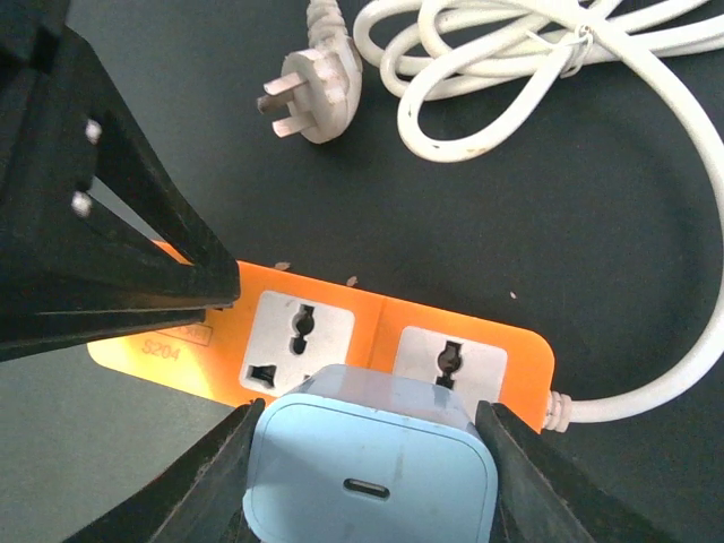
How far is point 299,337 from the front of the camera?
0.15 meters

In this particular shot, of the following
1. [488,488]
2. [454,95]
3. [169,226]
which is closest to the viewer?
[488,488]

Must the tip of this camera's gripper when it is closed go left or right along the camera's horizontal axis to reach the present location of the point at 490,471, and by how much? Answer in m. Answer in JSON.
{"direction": "right", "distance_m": 0.019}

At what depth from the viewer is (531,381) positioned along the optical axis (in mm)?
133

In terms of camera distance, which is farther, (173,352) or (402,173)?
(402,173)

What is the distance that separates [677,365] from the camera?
14.5 cm

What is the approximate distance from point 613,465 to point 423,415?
11.7cm

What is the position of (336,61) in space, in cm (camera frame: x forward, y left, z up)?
(16.9, 0.8, 8.1)

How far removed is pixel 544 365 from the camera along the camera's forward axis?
133 millimetres

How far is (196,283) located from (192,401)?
0.08 metres

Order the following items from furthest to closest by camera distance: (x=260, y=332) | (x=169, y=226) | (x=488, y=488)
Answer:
1. (x=260, y=332)
2. (x=169, y=226)
3. (x=488, y=488)

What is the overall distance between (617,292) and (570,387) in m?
0.04

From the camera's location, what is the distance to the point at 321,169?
18.8 centimetres

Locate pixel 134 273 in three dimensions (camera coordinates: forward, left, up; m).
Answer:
(0.095, 0.048, 0.000)

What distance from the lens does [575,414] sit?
147 mm

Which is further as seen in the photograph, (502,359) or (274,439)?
(502,359)

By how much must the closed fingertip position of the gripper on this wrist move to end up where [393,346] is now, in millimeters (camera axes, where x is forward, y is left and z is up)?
(45, -8, 10)

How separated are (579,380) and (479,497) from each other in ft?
0.35

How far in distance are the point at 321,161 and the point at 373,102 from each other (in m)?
0.03

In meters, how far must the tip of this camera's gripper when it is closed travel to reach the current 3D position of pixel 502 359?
0.06

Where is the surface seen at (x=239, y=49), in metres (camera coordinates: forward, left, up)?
(0.203, 0.055, 0.103)

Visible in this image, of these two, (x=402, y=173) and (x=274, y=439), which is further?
(x=402, y=173)

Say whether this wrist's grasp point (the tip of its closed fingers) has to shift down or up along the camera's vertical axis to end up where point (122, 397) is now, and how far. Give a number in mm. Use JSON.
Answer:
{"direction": "down", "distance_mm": 20}

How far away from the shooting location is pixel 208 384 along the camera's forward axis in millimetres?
149

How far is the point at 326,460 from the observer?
76 millimetres

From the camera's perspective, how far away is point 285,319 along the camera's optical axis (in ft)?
0.48

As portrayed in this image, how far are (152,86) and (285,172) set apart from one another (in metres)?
0.08
